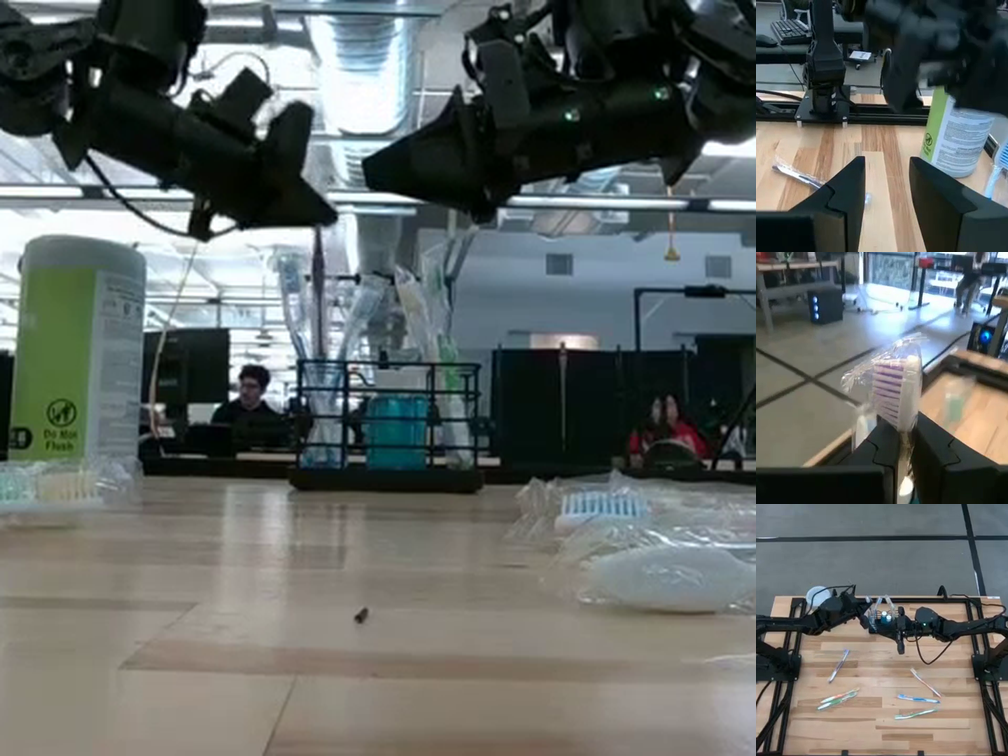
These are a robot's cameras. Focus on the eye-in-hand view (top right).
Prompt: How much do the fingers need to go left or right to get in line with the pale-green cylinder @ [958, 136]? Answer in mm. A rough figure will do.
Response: 138 millimetres to the right

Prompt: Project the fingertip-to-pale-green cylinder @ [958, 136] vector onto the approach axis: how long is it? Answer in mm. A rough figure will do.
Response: approx. 241 millimetres

